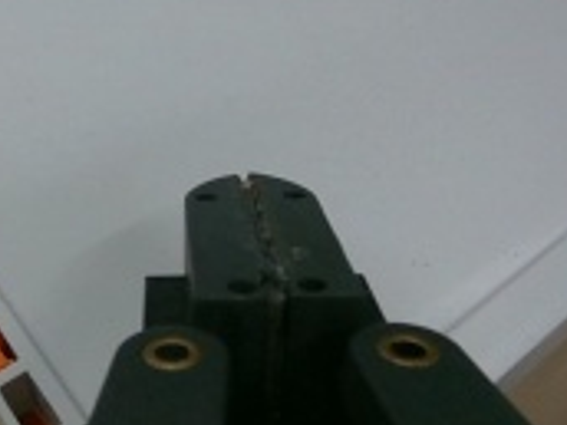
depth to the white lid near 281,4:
166 mm.
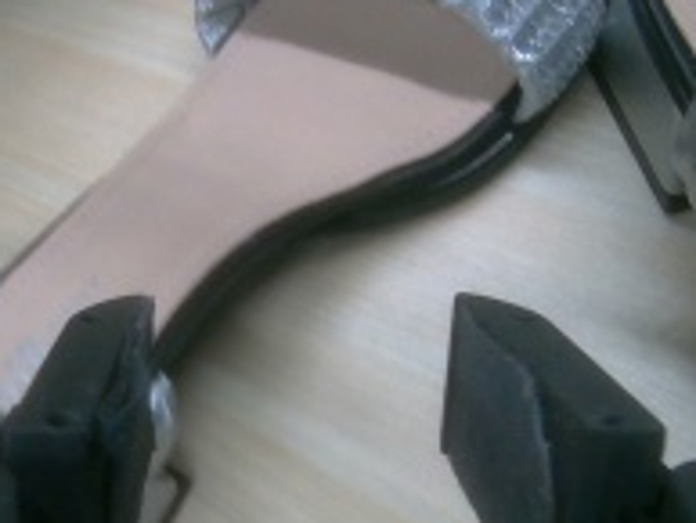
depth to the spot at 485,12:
175 mm.
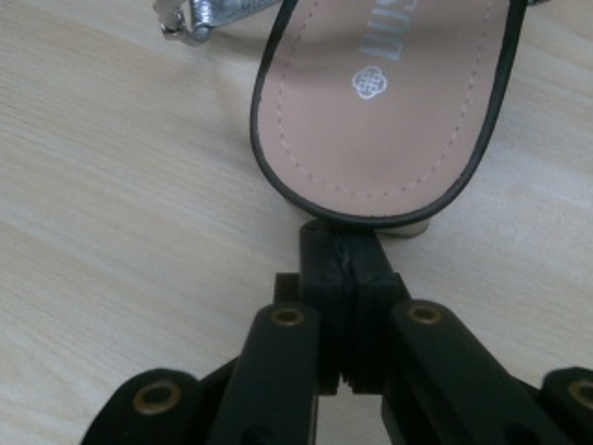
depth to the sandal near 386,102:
93 mm.
